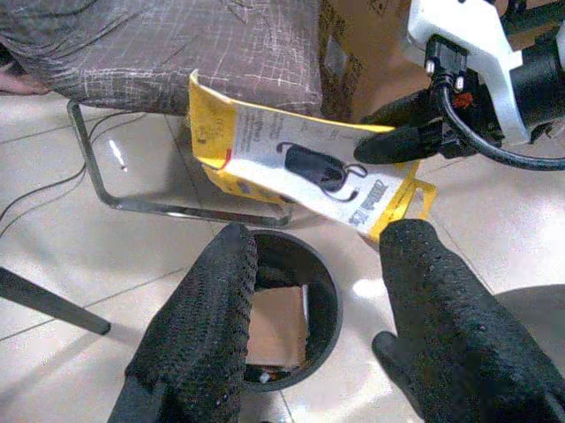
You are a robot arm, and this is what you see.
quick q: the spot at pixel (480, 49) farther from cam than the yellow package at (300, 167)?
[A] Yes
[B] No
B
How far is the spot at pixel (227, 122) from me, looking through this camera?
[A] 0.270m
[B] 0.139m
A
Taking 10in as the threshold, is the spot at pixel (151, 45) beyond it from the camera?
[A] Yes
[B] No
A
